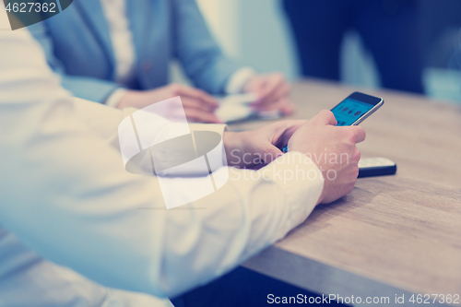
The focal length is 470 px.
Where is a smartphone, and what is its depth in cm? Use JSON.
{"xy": [354, 110], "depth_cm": 52.8}
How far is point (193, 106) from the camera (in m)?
0.709
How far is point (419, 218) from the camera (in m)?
0.451
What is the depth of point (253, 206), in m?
0.418
